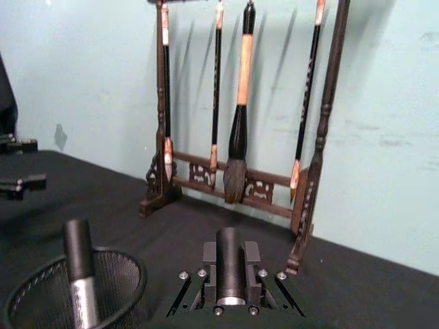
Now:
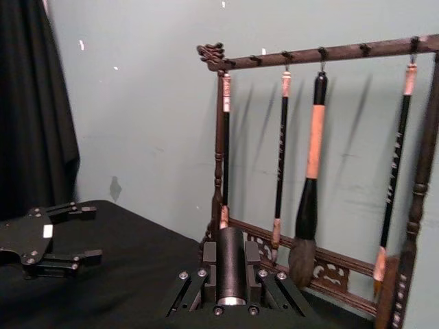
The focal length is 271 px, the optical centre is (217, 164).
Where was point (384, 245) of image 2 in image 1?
[298, 158]
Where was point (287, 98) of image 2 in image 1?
[220, 29]
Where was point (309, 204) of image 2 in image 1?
[239, 127]
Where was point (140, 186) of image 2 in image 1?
[86, 132]
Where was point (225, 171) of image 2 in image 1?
[167, 105]
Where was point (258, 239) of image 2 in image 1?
[199, 167]
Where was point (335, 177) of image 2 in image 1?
[266, 109]
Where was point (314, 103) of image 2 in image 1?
[243, 32]
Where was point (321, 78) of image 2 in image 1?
[249, 8]
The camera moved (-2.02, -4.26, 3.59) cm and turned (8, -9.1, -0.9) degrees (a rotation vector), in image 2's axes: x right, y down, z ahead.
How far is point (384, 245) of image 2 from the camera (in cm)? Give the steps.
In image 1: (298, 158)
Lens distortion: small
Without the rotation = (298, 158) rotated by (-8, 9.1, 0.9) degrees = (348, 199)
Disparity in y = 199 - 245 = -46 px
Pixels from centre = 199 - 164 = 35 px
Depth = (focal length * move down - pixels from centre * move ahead) / disparity = (271 * (-4.26) - 35 * 3.59) / (-46) = (-1154.46 - 125.65) / (-46) = -1280.11 / (-46) = 27.8 cm
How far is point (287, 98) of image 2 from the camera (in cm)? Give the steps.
In image 1: (220, 29)
Lens distortion: small
Without the rotation = (220, 29) rotated by (-8, 9.1, 0.9) degrees = (264, 72)
Disparity in y = 72 - 98 = -26 px
Pixels from centre = 72 - 164 = -92 px
Depth = (focal length * move down - pixels from centre * move ahead) / disparity = (271 * (-4.26) - (-92) * 3.59) / (-26) = (-1154.46 - (-330.28)) / (-26) = -824.18 / (-26) = 31.7 cm
